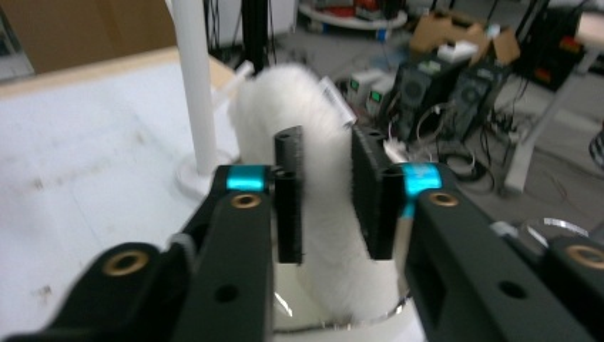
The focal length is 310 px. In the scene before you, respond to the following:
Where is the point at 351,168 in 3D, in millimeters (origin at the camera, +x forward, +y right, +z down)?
(105, 17, -1)

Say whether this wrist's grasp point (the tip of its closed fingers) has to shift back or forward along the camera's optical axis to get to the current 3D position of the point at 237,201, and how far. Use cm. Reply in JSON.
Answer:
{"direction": "back", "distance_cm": 3.9}

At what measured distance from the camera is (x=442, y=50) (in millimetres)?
1434

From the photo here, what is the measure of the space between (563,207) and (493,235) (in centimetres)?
155.6

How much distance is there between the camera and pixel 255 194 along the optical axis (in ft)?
0.248

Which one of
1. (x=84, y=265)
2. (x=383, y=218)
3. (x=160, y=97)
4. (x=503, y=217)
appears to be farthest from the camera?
(x=503, y=217)

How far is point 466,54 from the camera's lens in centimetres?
146.5

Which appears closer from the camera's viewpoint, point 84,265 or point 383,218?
point 383,218

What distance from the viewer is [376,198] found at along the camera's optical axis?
0.085 meters

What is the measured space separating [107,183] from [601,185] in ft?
6.017

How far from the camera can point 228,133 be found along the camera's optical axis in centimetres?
36.7

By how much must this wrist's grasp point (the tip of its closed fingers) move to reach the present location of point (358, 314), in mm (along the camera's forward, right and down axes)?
(11, 14, 51)

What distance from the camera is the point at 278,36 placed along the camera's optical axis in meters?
2.402

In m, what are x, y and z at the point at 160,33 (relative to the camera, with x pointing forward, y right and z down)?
(1.665, -0.764, -0.742)

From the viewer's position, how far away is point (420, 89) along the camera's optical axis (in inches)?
52.25

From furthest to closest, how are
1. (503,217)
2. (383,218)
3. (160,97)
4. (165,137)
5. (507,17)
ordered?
(507,17) > (503,217) > (160,97) > (165,137) > (383,218)

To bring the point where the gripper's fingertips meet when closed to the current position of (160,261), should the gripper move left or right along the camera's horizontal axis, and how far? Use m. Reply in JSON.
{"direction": "left", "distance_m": 0.034}

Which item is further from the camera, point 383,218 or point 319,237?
point 319,237

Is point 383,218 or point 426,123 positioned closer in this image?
point 383,218

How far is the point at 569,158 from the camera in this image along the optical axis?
1477mm

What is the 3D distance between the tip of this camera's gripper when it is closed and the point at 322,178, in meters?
0.010

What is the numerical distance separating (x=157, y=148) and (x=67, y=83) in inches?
8.61

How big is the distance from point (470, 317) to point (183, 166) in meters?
0.288

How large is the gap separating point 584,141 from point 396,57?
1.259 m

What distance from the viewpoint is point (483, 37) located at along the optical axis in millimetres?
1952

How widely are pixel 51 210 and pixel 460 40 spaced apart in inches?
94.28

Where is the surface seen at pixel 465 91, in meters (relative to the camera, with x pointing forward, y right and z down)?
(1.383, 0.734, -0.353)
